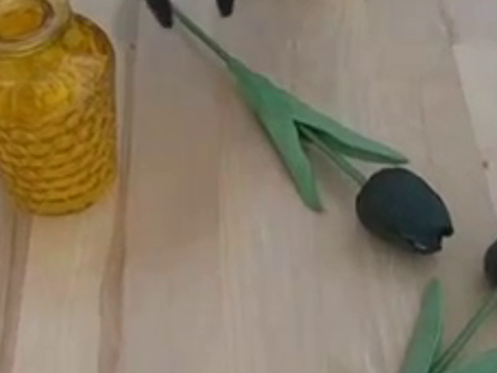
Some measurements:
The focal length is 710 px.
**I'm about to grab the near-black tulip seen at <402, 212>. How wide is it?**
It's about 3 centimeters across.

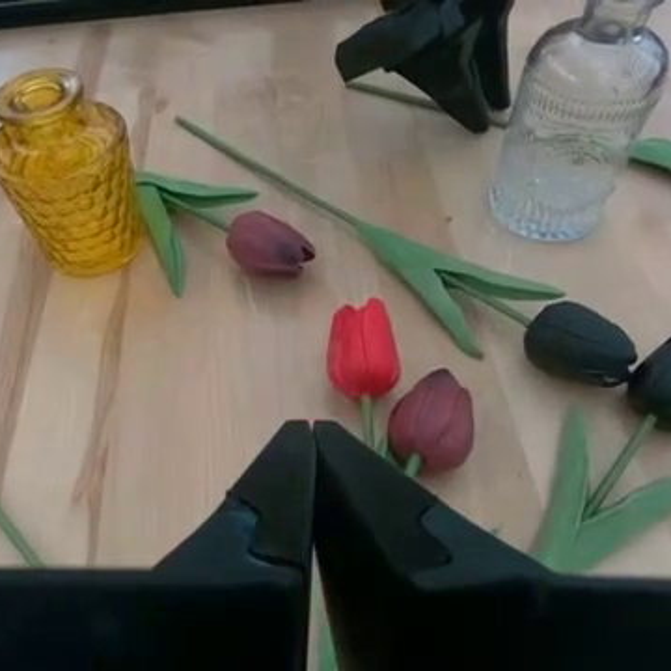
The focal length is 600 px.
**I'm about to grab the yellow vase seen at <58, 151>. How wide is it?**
It's about 7 centimeters across.

